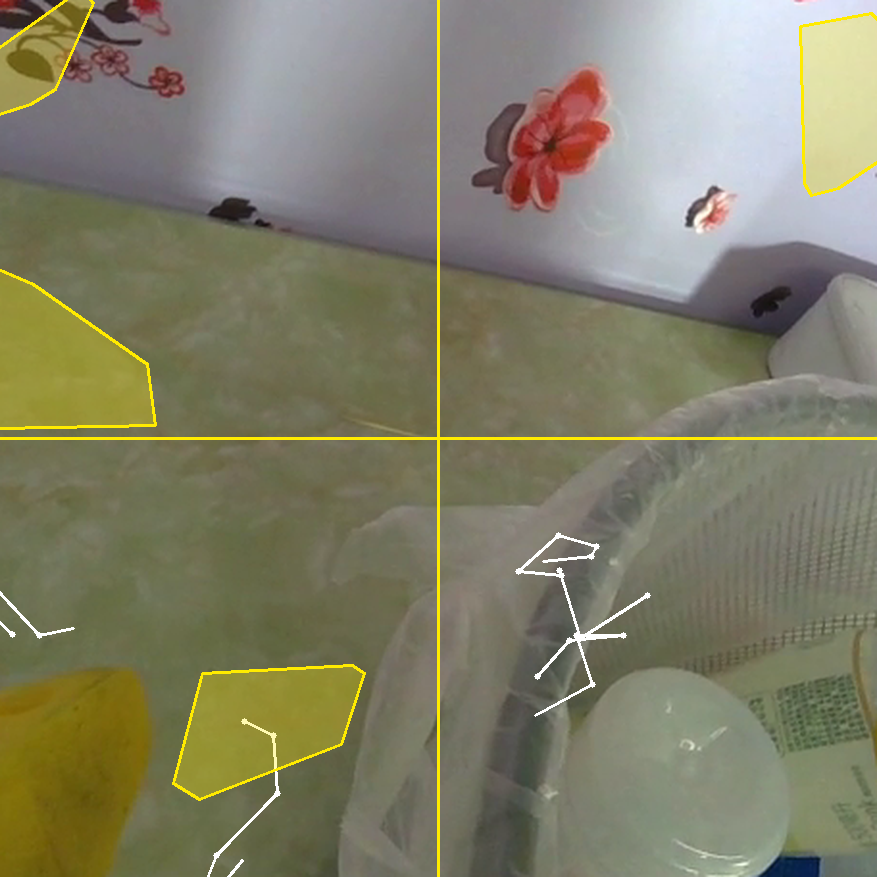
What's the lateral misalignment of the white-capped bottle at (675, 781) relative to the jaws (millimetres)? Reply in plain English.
Roughly 42 millimeters to the right for the white-capped bottle at (675, 781).
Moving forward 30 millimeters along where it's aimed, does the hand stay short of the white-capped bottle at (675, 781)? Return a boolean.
true
